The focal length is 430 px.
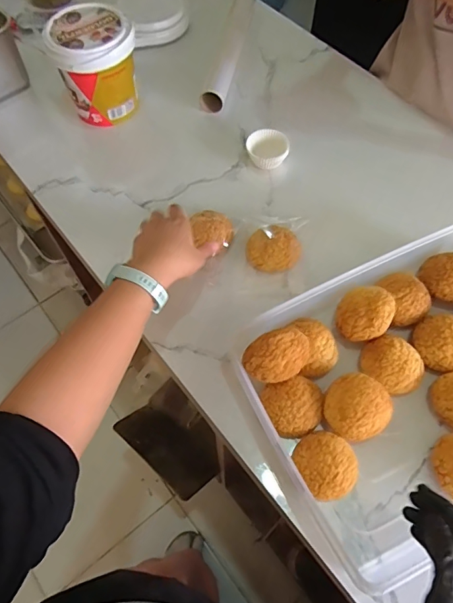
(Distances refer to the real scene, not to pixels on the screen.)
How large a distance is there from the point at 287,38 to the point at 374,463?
76.3 cm

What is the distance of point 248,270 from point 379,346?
192mm

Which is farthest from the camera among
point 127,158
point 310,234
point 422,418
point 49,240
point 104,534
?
point 104,534

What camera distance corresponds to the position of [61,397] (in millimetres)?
373

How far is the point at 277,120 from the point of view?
0.737 m

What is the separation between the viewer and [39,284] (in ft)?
3.523

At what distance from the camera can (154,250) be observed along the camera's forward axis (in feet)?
1.511

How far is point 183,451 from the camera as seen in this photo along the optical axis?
0.960m

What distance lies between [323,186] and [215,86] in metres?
0.264

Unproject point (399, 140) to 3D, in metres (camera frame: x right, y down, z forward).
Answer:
(0.280, -0.261, 0.712)

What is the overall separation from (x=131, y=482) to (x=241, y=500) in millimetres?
323

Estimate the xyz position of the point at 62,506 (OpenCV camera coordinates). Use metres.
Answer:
(-0.128, 0.161, 0.332)

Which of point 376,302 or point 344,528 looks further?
point 376,302

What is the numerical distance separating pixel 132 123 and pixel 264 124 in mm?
225

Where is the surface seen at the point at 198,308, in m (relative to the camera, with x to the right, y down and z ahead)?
(-0.038, 0.010, 0.570)

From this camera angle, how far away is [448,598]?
0.292 metres

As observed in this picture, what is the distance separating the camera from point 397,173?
68.3 centimetres

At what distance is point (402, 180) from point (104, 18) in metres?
0.511

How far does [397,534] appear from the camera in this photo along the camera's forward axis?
1.433ft

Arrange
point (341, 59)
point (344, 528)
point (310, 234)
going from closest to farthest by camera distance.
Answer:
point (344, 528), point (310, 234), point (341, 59)

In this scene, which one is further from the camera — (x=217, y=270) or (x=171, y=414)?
(x=171, y=414)

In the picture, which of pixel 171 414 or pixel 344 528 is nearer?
pixel 344 528

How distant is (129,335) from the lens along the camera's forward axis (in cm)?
41.7
